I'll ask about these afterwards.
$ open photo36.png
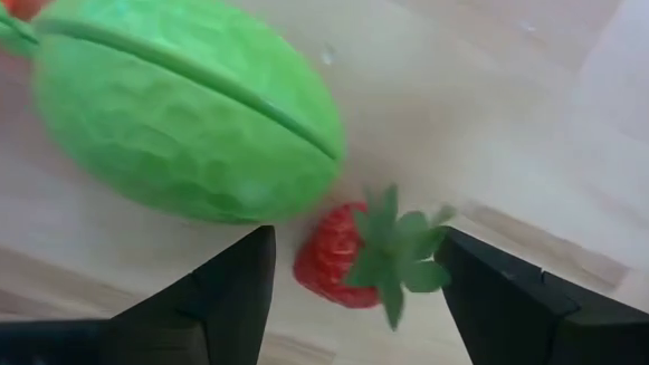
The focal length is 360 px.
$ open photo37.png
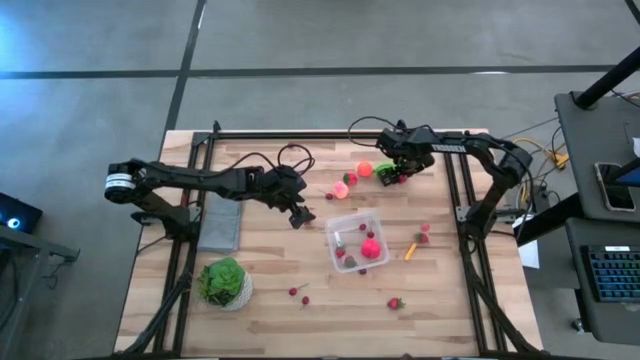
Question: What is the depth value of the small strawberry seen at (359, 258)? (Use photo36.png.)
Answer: It's roughly 4.6 in from the lens.

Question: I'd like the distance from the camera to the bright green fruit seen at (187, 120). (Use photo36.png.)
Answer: I'd say 2.7 in.

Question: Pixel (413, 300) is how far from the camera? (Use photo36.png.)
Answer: It's roughly 5.5 in from the lens.

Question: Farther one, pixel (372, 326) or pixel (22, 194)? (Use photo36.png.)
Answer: It's pixel (372, 326).

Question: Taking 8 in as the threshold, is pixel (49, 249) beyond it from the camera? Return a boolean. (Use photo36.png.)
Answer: False

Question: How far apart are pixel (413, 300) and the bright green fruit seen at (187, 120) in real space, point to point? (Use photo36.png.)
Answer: approx 4.3 in

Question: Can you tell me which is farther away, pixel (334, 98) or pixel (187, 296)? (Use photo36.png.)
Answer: Pixel (334, 98).

